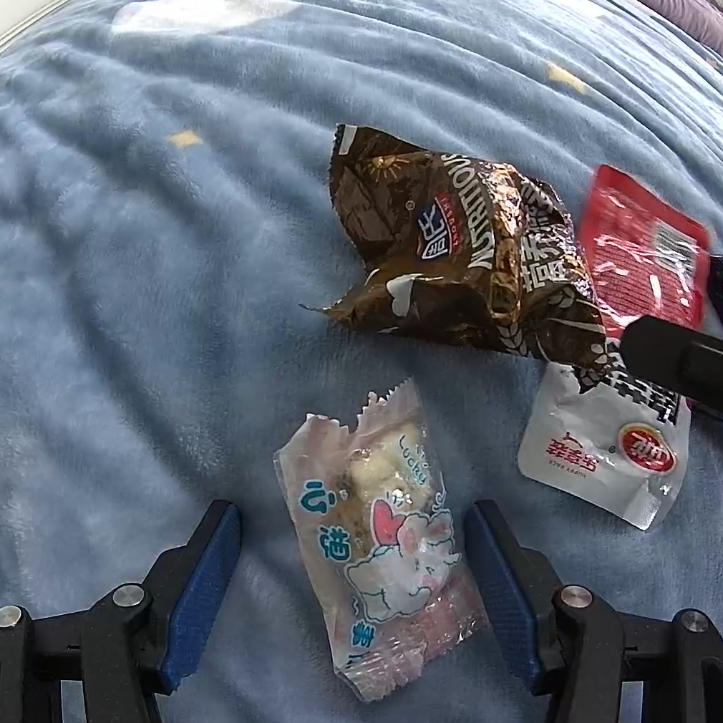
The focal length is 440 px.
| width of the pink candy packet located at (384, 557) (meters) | 0.037 |
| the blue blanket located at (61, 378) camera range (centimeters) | 11.2 |
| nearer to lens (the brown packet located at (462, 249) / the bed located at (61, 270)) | brown packet |
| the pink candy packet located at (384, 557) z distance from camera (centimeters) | 9.1 |
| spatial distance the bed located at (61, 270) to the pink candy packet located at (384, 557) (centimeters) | 13.8 |
